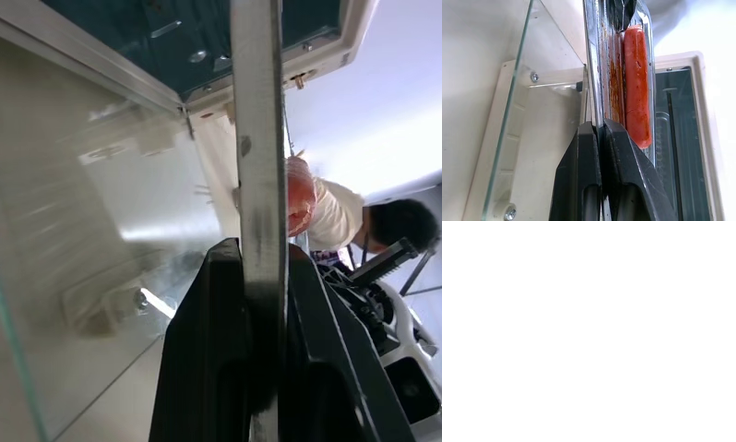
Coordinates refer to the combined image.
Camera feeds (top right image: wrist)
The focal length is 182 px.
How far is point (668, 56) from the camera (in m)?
0.25
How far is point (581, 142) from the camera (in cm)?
6.9
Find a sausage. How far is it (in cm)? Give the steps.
Pixel: (637, 82)
Edges: (626, 87), (648, 86)
Size in pixels = √((648 − 626)² + (87 − 86)²) = 22 px
Physical size ≈ 1.5 cm
Depth = focal length × physical size / size in pixels = 182 × 1.5 / 22 = 12.4 cm
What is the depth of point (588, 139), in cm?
7.0
